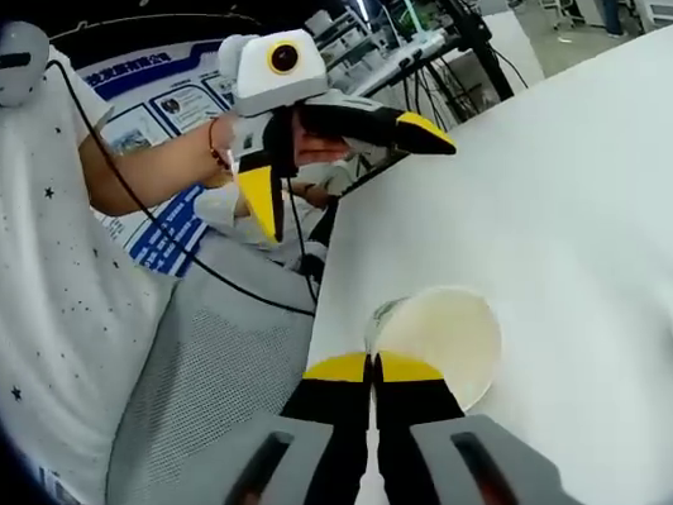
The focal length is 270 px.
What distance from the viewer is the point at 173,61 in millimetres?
1740

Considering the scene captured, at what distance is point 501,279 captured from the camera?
17.9 centimetres

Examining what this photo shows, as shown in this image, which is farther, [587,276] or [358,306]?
[358,306]

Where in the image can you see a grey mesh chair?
(220, 379)

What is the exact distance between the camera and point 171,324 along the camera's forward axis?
25.2 cm

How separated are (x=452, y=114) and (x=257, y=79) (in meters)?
1.800

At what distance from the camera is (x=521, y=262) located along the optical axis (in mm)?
172

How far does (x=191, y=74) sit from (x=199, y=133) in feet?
8.649

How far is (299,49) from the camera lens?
161mm

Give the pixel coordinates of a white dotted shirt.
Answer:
(37, 266)

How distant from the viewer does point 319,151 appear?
247 mm

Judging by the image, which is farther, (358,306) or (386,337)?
(358,306)

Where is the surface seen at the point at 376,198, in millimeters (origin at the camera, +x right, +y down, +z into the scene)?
(63, -86, 415)

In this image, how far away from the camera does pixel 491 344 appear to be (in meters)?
0.112

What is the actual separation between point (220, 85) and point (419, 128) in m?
2.949

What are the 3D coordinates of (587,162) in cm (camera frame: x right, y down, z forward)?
(23.9, -8.2, 15.9)

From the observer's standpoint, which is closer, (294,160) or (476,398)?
(476,398)

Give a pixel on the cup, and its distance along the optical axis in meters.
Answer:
[444,344], 0.112 meters

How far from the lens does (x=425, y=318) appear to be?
116mm

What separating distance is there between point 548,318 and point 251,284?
0.312 meters
